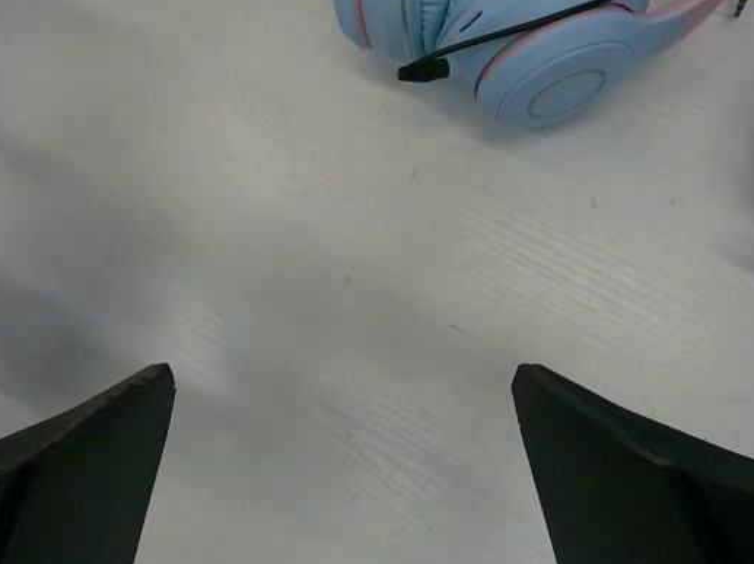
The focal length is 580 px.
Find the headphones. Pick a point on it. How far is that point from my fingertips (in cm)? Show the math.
Where the fingertips would meet: at (342, 361), depth: about 14.9 cm
Headphones: at (538, 32), depth: about 21.0 cm
Forward = object depth - fingertip depth = 21.0 - 14.9 = 6.1 cm
Right of the fingertips: about 7.1 cm
Down from the fingertips: about -11.1 cm
Straight-line distance = sqrt(forward^2 + right^2 + down^2) = sqrt(6.1^2 + 7.1^2 + (-11.1)^2) = 14.5 cm
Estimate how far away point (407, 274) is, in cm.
29.0
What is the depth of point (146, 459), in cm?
12.8
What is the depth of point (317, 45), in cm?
30.9
